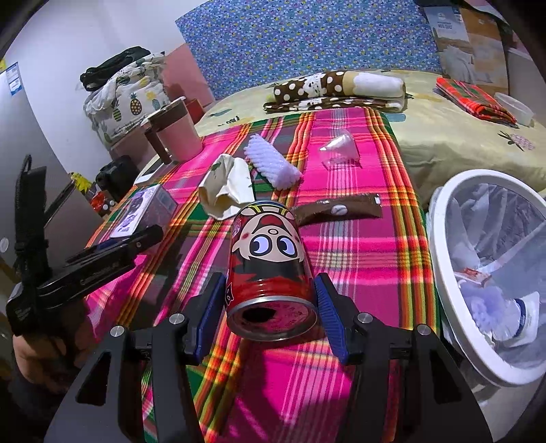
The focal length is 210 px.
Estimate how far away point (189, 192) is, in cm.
31.4
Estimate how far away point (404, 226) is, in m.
0.150
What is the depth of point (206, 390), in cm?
10.9
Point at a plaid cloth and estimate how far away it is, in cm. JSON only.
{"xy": [253, 391], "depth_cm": 10.3}
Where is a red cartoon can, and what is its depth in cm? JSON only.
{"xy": [270, 289], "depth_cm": 9.0}
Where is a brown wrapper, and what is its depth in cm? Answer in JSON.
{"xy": [364, 205], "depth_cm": 17.0}
